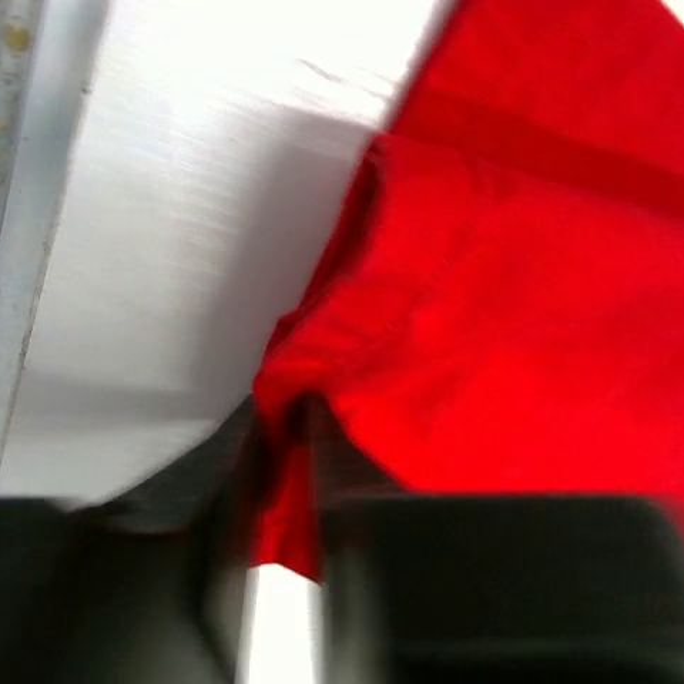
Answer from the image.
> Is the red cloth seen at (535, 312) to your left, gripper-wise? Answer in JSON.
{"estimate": false}
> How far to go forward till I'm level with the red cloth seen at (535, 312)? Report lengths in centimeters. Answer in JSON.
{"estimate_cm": 2.5}
